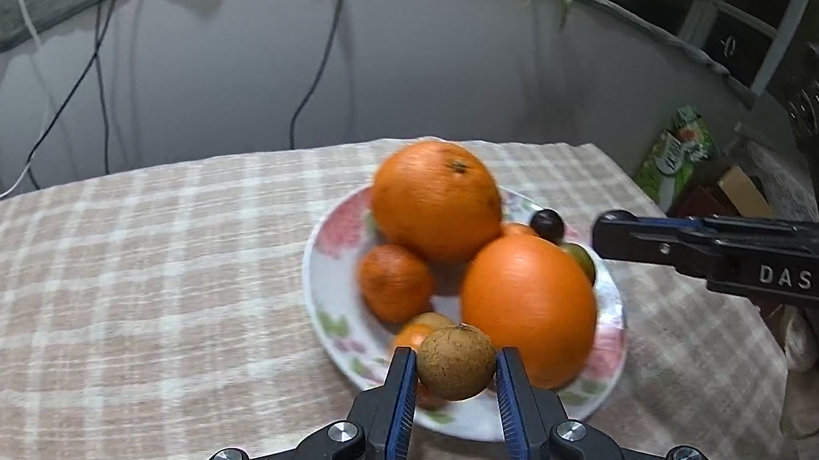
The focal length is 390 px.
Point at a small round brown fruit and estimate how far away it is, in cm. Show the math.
Pixel: (456, 359)
Edges: (417, 362), (494, 362)
Apparent size = 494 − 417 = 77 px
True size ≈ 2.4 cm
Distance from the camera = focal length × true size / apparent size = 390 × 2.4 / 77 = 12.2 cm
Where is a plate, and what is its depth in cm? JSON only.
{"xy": [358, 342], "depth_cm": 16.3}
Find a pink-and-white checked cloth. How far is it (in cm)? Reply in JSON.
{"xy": [139, 334], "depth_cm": 14.8}
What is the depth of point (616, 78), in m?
0.575
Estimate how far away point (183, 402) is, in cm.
13.6
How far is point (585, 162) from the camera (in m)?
0.422
